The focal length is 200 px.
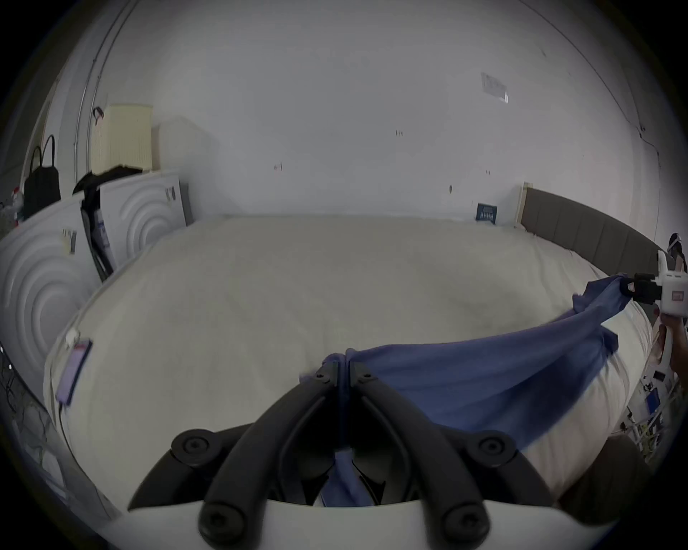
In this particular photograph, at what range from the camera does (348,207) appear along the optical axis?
1.083m

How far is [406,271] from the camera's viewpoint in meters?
0.443

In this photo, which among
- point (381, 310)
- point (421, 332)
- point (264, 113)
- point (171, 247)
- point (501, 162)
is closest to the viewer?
point (421, 332)

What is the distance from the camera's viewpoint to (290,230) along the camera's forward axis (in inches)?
27.94

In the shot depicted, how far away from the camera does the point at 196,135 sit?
0.817 m

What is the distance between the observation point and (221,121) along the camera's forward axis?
2.629ft

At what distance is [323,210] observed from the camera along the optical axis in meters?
1.089

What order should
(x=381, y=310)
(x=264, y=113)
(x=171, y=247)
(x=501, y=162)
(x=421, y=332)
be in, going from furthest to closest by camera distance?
(x=501, y=162) > (x=264, y=113) > (x=171, y=247) > (x=381, y=310) > (x=421, y=332)

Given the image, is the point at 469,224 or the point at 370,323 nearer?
the point at 370,323

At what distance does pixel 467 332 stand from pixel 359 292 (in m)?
0.199

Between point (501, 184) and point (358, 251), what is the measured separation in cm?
122.4

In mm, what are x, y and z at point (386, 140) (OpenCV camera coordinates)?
(222, -717, 907)

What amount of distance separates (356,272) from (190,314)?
1.113 feet

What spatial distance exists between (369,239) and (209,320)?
49.7cm

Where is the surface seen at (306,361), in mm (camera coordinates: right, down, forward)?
(-46, 107, 237)

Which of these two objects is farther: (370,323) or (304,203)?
(304,203)

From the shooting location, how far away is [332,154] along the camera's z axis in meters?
0.945

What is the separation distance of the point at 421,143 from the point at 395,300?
1.005m

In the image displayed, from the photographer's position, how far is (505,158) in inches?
35.46

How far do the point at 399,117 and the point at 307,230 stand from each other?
0.816 meters

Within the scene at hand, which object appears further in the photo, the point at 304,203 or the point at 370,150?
the point at 304,203

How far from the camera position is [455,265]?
475mm

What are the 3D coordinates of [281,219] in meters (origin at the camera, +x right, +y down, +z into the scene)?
(-0.280, -0.253, 0.859)
